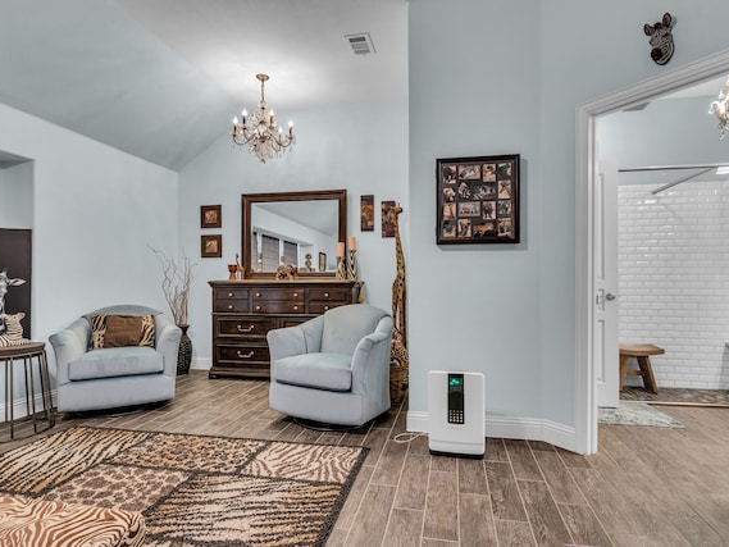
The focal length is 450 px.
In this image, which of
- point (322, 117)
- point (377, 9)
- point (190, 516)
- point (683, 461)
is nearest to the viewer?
point (190, 516)

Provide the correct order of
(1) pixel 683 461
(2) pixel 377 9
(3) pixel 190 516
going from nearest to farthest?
(3) pixel 190 516, (1) pixel 683 461, (2) pixel 377 9

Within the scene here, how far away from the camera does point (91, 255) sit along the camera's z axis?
4.32 metres

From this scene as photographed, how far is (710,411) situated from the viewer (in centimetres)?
358

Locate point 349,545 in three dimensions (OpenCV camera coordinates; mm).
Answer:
(-63, 1113, 1828)

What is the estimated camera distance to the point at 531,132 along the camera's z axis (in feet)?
9.81

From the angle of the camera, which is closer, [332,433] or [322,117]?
[332,433]

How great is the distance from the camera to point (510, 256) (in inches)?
119

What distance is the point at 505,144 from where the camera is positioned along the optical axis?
3.03m

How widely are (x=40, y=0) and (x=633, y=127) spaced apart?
491cm

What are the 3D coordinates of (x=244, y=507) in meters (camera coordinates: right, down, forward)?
(-0.57, 1.11, 2.12)

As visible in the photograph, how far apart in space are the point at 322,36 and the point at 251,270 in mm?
2739

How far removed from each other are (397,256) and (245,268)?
78.8 inches

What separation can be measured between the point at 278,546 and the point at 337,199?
12.7ft

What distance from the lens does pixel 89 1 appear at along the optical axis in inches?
123

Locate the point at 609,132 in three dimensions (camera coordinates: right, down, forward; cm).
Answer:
(238, -137, 431)

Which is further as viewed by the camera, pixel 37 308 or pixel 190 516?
pixel 37 308

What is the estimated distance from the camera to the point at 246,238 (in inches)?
211

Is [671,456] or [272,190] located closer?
[671,456]

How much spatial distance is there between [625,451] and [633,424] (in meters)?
0.60

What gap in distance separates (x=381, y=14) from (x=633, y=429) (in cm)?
355

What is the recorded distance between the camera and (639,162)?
4.29m

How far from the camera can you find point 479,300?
3068 millimetres
